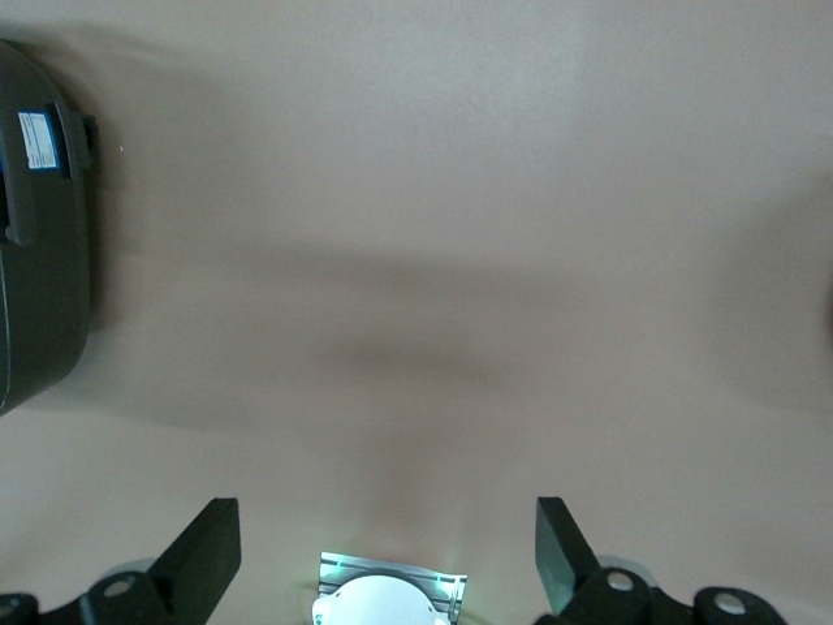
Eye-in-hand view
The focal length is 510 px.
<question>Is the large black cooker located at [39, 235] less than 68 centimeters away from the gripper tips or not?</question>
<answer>yes</answer>
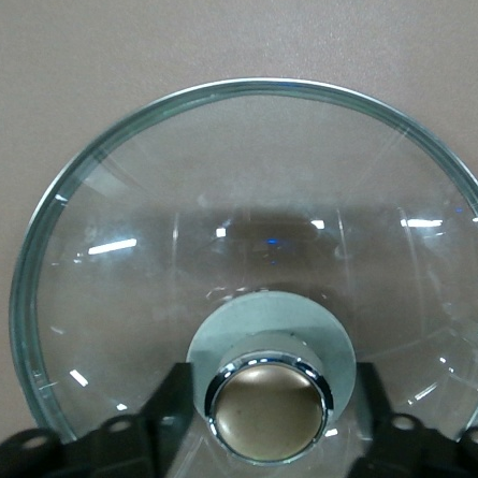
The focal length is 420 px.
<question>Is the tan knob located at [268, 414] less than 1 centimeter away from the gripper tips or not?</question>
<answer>no</answer>
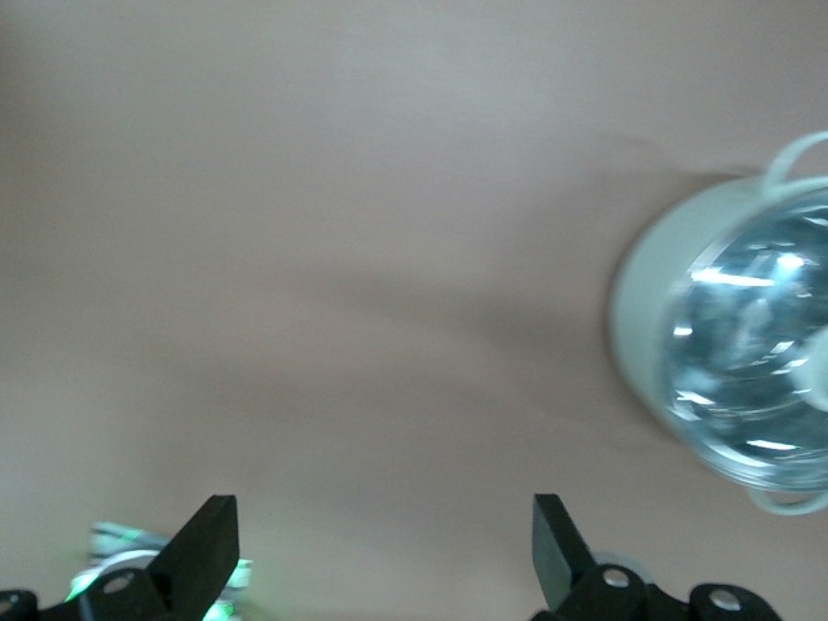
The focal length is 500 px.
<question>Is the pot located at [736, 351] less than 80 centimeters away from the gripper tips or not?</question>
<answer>yes</answer>
